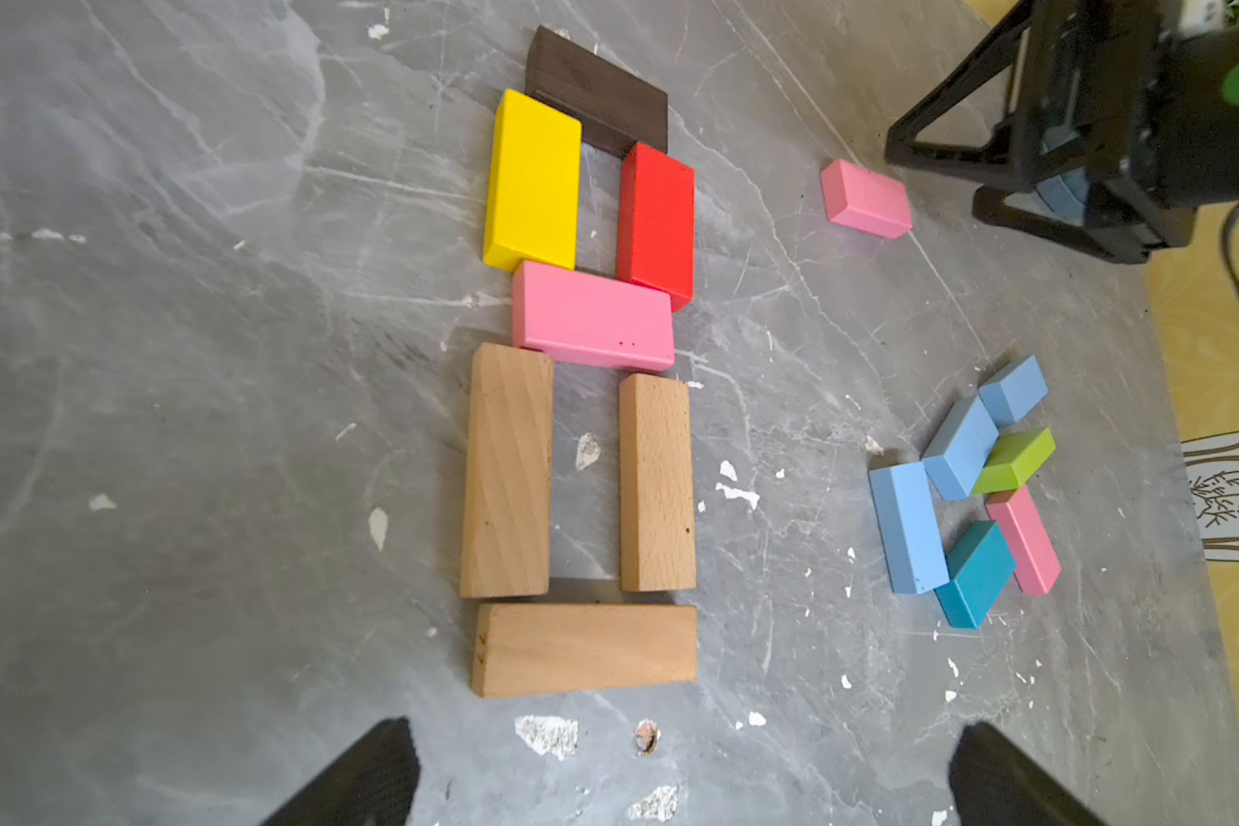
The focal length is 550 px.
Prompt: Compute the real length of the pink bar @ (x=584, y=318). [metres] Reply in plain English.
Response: From one end to the other, the pink bar @ (x=584, y=318) is roughly 0.061 m.

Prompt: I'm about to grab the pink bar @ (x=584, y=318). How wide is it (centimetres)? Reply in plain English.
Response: The width of the pink bar @ (x=584, y=318) is 3.1 cm.

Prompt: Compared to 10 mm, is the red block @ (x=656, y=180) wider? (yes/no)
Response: yes

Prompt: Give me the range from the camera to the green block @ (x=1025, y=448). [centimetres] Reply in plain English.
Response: From the viewpoint of this photo, the green block @ (x=1025, y=448) is 32.7 cm away.

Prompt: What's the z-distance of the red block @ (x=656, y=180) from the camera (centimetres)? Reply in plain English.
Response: The camera is separated from the red block @ (x=656, y=180) by 23.0 cm.

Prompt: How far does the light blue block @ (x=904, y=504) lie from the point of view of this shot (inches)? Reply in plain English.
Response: From where the picture was taken, the light blue block @ (x=904, y=504) is about 10.9 in away.

